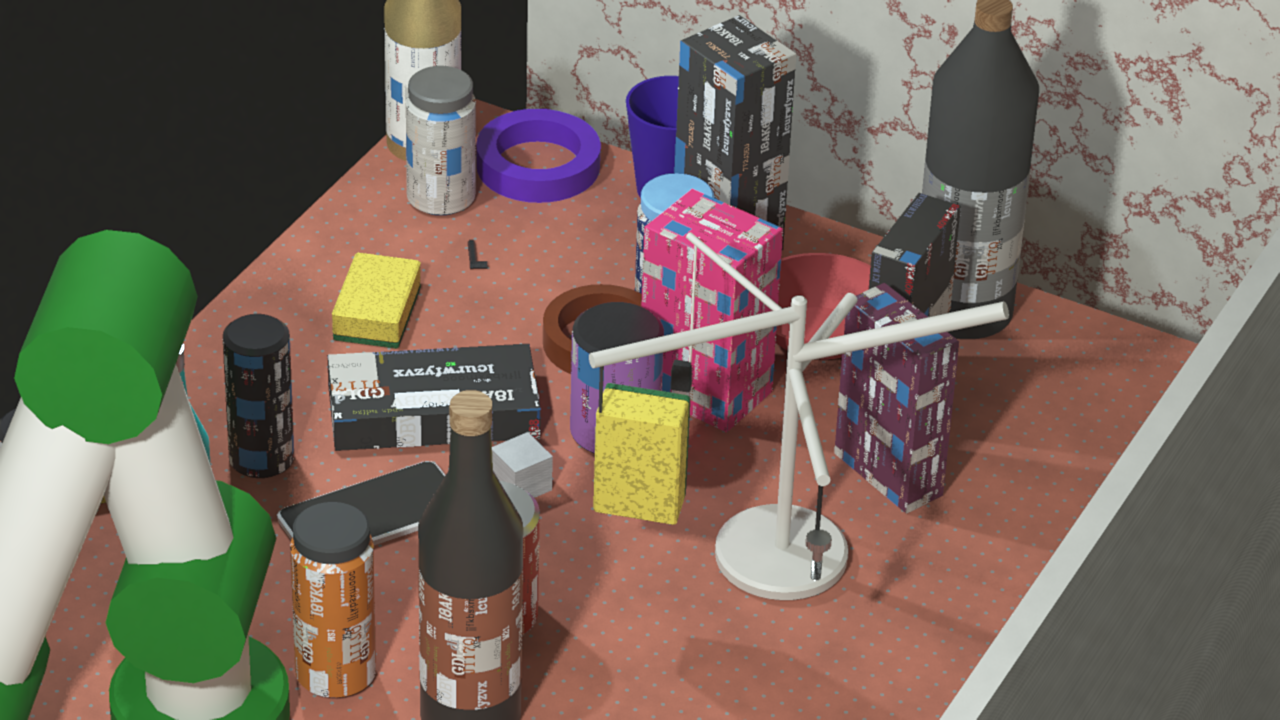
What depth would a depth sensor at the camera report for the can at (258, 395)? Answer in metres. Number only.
2.94
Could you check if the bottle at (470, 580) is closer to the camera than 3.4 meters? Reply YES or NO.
YES
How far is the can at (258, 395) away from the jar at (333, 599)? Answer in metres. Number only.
0.26
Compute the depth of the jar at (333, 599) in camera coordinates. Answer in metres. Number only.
2.73
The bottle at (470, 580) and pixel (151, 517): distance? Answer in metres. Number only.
0.23
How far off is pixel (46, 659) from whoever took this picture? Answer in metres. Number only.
2.69
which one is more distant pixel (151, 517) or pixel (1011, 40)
pixel (1011, 40)
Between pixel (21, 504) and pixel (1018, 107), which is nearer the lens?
pixel (21, 504)
